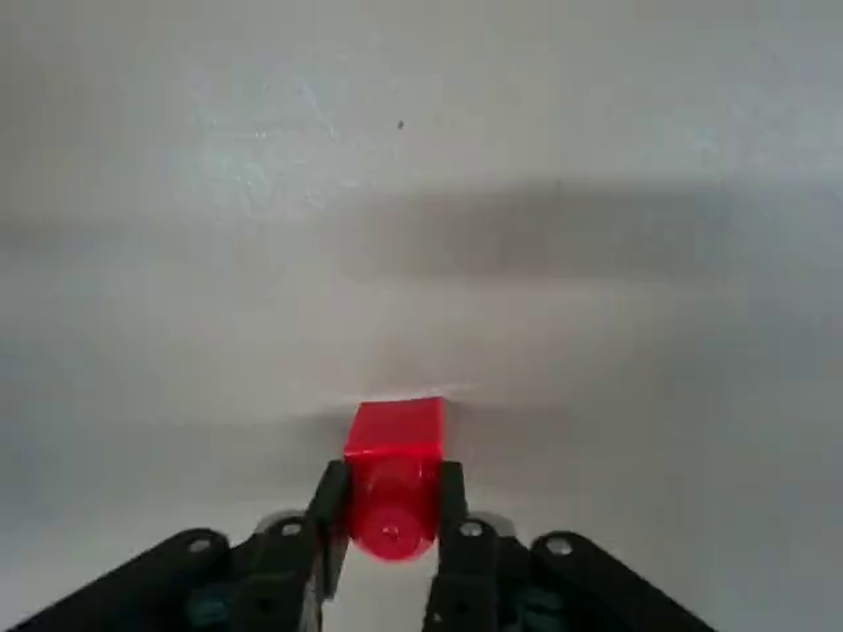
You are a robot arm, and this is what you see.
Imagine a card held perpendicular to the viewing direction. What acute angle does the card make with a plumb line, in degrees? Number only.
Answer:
77
